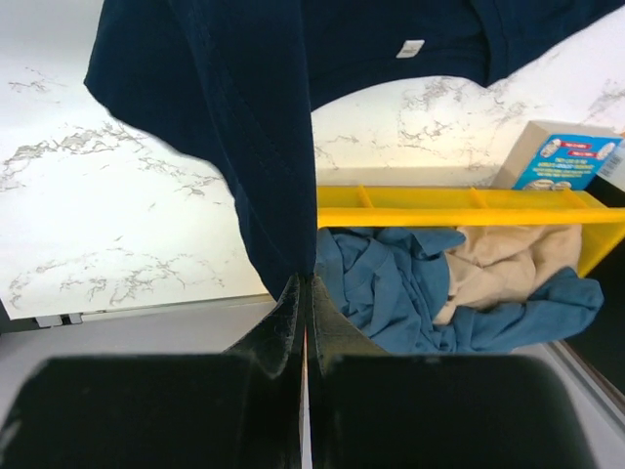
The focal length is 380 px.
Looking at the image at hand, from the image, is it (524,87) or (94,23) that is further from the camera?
(524,87)

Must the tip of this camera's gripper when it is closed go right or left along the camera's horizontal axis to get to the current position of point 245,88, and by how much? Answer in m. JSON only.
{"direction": "left", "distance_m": 0.025}

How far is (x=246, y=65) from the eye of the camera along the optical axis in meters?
0.16

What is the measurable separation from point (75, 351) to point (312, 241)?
385mm

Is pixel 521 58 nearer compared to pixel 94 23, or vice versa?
pixel 94 23

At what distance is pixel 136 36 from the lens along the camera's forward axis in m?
0.22

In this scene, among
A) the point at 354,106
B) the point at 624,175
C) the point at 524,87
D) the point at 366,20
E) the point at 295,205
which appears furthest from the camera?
the point at 624,175

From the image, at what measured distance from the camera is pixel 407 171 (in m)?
0.39

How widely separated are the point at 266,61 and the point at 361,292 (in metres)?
0.26

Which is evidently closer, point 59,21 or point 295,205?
point 295,205

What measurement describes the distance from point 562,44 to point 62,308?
53.3 centimetres

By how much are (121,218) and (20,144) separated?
8.9 centimetres

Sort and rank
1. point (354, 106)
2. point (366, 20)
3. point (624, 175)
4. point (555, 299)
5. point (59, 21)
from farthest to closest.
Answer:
point (624, 175) > point (555, 299) > point (354, 106) > point (366, 20) > point (59, 21)

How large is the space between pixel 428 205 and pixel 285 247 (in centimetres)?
23.8

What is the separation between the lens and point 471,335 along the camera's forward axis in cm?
39.5

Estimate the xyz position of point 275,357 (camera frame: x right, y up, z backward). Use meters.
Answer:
(-0.007, -0.025, -0.077)

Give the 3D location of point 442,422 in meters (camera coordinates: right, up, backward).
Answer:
(0.011, -0.015, -0.031)

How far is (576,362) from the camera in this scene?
1.742ft

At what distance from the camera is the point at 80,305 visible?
377 mm

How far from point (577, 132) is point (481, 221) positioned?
163mm

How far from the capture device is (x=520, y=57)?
1.076 feet

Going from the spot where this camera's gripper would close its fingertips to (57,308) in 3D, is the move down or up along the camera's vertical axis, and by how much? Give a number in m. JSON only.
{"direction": "down", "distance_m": 0.051}

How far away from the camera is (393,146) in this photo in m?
0.36

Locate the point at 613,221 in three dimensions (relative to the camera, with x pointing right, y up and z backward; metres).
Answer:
(0.316, 0.015, -0.394)

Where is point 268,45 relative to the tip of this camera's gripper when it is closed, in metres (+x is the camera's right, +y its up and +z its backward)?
(-0.016, 0.098, -0.006)

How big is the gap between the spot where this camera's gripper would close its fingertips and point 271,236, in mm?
26

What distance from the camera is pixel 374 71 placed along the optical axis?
29.9cm
